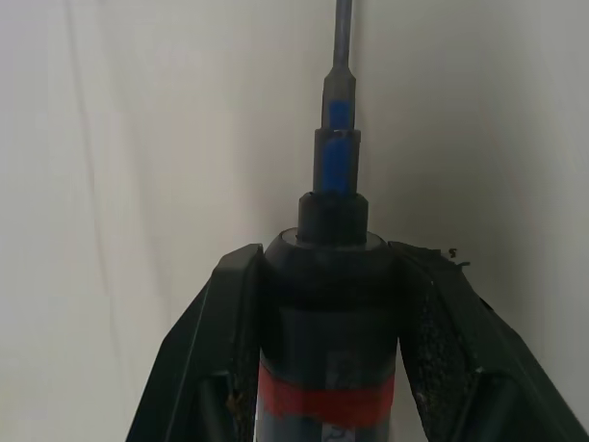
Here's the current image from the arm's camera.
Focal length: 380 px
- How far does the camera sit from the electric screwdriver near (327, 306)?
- ~3.0 inches.
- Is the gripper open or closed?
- The gripper is partly open, with its fingers closed around an object.
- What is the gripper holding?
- It is holding a dark cylindrical tool with a thin shaft, which looks like a screwdriver.
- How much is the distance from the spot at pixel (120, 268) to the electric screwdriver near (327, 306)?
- ~5.0 inches.
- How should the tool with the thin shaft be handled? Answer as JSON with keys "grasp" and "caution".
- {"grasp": "hold it firmly by the thick cylindrical body", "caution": "avoid knocking or bending the thin shaft"}
